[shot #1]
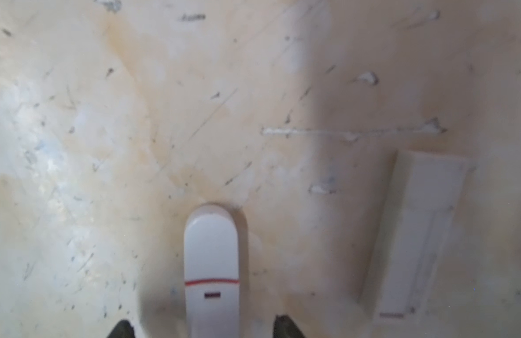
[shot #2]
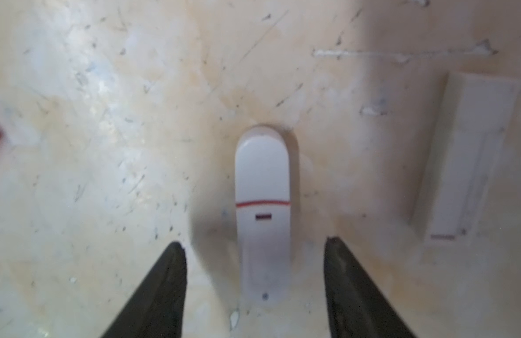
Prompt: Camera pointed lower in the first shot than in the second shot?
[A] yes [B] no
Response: [B] no

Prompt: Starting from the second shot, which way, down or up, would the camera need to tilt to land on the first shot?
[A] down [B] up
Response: [B] up

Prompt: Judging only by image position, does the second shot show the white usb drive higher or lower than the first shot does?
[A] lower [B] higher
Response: [B] higher

